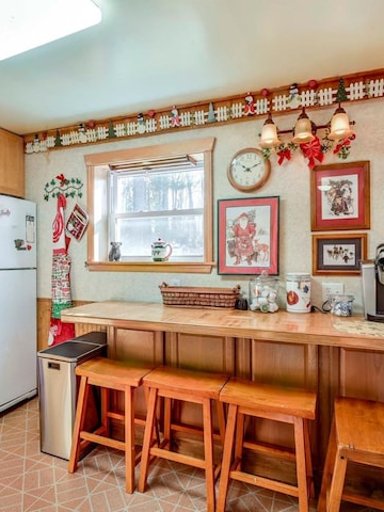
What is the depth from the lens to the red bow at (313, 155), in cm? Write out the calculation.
Opposite edges: (301, 144), (313, 168)
Physical size across the line of sight ~ 17.9 cm
Size in the image = sqrt((313 - 301)**2 + (168 - 144)**2) = 27 px
Focal length ~ 340 px
Distance from the camera = focal length * physical size / size in the image = 340 * 17.9 / 27 = 225.4 cm
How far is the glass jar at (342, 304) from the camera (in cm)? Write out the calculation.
Opposite edges: (330, 305), (353, 305)
Physical size across the line of sight ~ 13.9 cm
Size in the image = 353 - 330 = 23 px
Distance from the camera = focal length * physical size / size in the image = 340 * 13.9 / 23 = 205.5 cm
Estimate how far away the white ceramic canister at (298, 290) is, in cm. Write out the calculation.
Opposite edges: (298, 272), (298, 313)
Physical size across the line of sight ~ 25.7 cm
Size in the image = 313 - 272 = 41 px
Distance from the camera = focal length * physical size / size in the image = 340 * 25.7 / 41 = 213.1 cm
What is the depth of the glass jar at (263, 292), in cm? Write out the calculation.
Opposite edges: (263, 270), (263, 312)
Physical size across the line of sight ~ 27.7 cm
Size in the image = 312 - 270 = 42 px
Distance from the camera = focal length * physical size / size in the image = 340 * 27.7 / 42 = 224.2 cm
